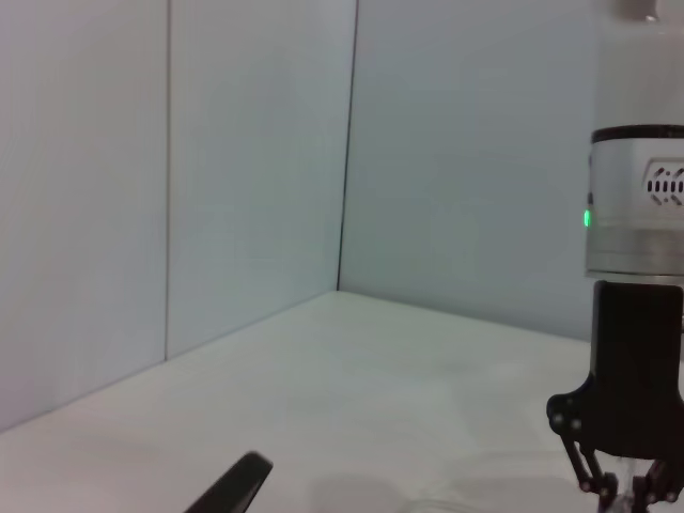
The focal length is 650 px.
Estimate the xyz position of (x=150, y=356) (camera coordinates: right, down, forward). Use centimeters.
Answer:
(-18.4, 9.7, 65.3)

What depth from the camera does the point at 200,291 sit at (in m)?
0.707

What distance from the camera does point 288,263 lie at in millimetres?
871

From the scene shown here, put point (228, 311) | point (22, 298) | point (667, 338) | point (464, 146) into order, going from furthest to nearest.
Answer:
1. point (464, 146)
2. point (228, 311)
3. point (22, 298)
4. point (667, 338)

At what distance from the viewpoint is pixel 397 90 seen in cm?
92.7

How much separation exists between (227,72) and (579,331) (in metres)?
0.581

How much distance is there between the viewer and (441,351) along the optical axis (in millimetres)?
778

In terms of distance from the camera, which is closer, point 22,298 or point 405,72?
point 22,298

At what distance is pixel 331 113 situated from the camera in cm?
91.2

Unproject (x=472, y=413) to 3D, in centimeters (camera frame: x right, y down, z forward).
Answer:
(13.0, 14.5, 61.8)

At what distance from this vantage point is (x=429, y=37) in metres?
0.896

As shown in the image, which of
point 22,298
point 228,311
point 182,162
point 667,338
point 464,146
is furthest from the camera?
point 464,146

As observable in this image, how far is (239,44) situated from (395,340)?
38.9cm

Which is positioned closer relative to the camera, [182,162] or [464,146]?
[182,162]

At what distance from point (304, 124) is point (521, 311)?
401mm

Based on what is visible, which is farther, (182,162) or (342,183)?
(342,183)

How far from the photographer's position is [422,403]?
0.631 meters

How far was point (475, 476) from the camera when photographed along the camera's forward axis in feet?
1.671

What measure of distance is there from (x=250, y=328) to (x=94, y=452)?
1.044ft

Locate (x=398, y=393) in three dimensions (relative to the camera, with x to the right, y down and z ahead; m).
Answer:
(0.063, 0.134, 0.647)

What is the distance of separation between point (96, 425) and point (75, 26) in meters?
0.318

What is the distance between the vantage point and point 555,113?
0.860m

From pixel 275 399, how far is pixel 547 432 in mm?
250
